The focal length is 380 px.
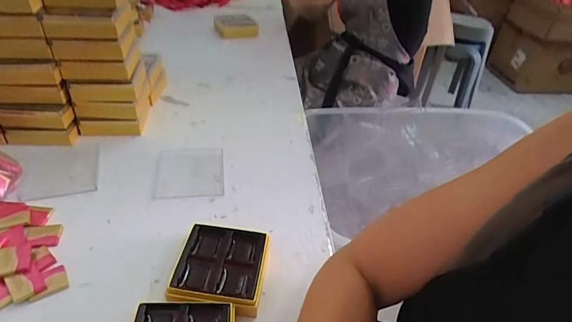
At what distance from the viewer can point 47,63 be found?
0.565 m

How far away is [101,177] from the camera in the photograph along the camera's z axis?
0.556m

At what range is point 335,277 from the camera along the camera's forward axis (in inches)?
14.73

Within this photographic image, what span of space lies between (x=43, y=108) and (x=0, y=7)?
148 mm

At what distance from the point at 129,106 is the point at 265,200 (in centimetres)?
28.1

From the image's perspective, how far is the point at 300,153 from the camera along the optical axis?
0.659m

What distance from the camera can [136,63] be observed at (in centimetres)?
70.0

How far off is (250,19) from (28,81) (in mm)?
661

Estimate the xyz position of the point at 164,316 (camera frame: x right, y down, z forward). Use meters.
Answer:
(-0.121, 0.154, 0.376)

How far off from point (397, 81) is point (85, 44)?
906mm

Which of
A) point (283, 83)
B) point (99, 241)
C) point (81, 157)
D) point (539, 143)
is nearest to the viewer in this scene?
point (539, 143)

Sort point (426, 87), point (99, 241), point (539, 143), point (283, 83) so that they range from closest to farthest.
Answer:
point (539, 143) → point (99, 241) → point (283, 83) → point (426, 87)

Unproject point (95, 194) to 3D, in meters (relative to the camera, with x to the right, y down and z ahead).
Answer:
(-0.268, 0.048, 0.532)

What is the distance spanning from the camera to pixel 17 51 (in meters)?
0.552

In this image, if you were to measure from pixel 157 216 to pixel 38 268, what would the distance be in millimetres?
147

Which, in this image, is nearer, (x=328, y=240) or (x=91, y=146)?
(x=328, y=240)

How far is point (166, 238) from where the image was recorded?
19.49 inches

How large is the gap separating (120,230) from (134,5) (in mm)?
843

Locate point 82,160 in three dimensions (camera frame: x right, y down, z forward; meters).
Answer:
(-0.319, -0.001, 0.591)

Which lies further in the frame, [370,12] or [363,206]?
[370,12]

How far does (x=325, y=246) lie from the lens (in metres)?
0.495

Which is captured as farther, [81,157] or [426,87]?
[426,87]

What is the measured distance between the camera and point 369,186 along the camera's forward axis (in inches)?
35.54
